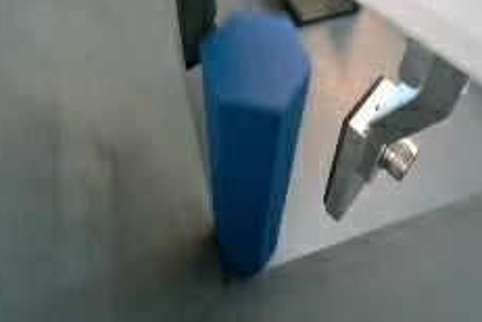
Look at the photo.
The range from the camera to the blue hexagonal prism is 14.0 cm.
